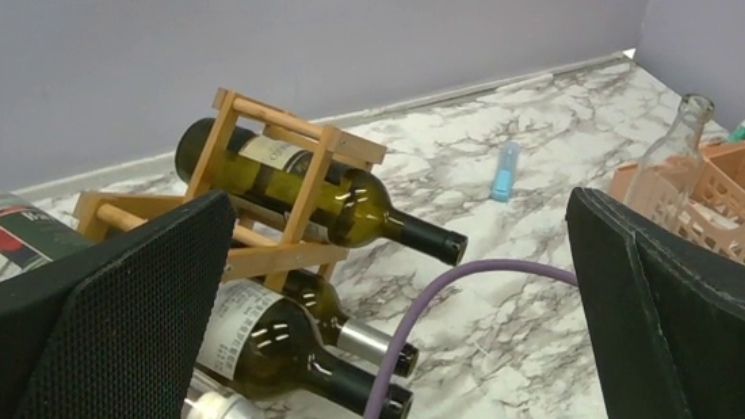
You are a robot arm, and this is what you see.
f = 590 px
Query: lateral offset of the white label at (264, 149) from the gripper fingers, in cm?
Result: left 14.5 cm
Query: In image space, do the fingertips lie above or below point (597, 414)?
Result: above
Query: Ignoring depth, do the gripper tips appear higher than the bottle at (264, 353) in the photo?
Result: yes
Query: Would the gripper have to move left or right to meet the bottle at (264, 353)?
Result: left
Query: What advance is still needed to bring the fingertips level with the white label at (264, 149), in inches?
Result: 10.3 in
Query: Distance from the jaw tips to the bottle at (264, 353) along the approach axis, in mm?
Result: 62 mm
